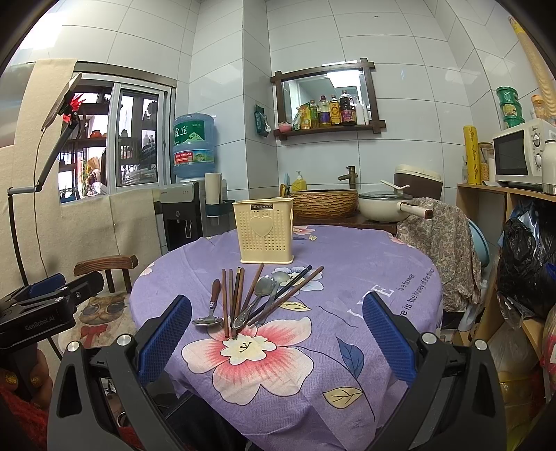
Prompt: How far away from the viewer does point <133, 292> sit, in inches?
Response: about 14.7 in

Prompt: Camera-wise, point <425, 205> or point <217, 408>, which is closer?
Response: point <217, 408>

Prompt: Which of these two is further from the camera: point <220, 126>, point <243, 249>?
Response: point <220, 126>

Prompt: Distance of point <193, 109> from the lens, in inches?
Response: about 49.7 in

